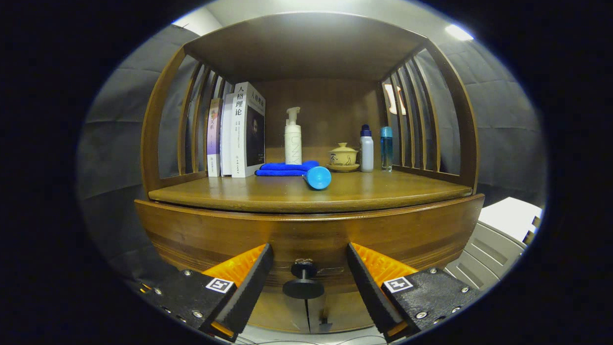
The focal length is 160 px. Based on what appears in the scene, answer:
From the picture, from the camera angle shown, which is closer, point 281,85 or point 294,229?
point 294,229

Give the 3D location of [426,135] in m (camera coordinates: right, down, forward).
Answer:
(0.267, -0.099, 0.280)

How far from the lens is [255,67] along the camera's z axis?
36.3 cm

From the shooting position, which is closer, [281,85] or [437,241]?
[437,241]

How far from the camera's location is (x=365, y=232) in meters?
0.140

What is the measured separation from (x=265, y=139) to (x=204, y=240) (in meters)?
0.418

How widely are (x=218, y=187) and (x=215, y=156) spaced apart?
171mm

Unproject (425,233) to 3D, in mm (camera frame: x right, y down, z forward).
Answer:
(142, 81, 139)

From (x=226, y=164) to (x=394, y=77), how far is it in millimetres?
555

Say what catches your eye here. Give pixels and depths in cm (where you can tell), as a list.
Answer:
- single round drawer knob (304, 282)
- worktop (383, 190): 19.4 cm

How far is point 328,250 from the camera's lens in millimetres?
141

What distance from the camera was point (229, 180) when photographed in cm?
30.1

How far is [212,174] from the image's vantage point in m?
0.369

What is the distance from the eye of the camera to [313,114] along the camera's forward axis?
48.8cm

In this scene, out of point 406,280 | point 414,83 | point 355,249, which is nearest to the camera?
point 406,280

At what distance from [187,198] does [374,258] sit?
0.224m

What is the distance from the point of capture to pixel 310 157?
0.509 meters

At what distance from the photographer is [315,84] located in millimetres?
469
